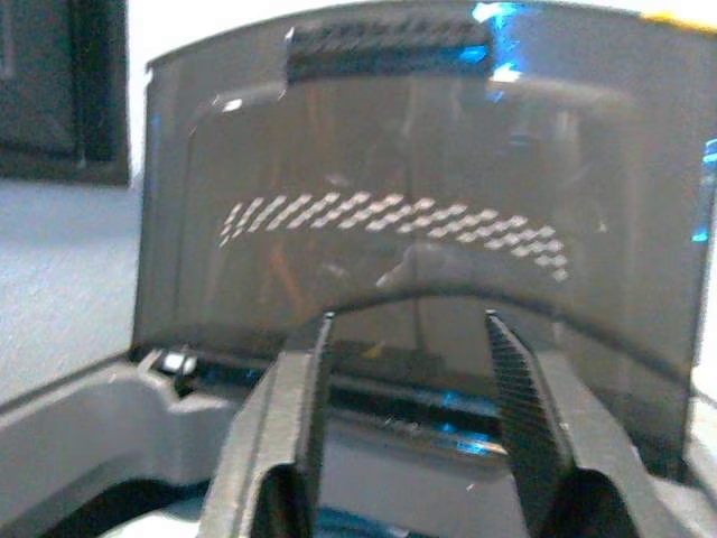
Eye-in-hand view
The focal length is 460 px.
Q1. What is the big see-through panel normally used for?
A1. covering the opening below it

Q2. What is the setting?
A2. indoors, beside a pale wall

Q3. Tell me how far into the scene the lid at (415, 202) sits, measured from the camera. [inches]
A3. 13.2 inches

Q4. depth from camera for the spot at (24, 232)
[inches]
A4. 17.6 inches

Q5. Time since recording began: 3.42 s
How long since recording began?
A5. 3.42 s

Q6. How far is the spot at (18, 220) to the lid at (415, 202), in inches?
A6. 15.5 inches

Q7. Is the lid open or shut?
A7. open

